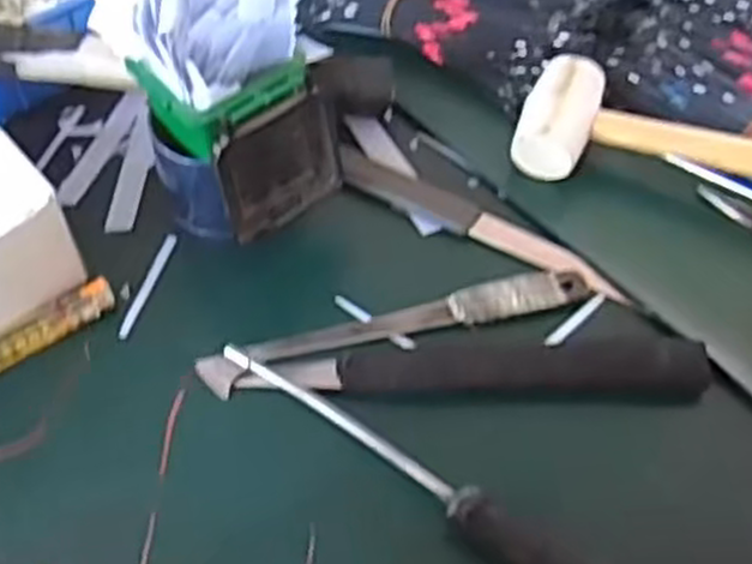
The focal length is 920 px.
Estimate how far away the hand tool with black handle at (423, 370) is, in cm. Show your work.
Edge pixels: (196, 367), (713, 367)
True span ≈ 28.2 cm
Span in the image = 713 − 196 = 517 px
Distance from the camera = focal length × true span / span in the image = 920 × 28.2 / 517 = 50.2 cm
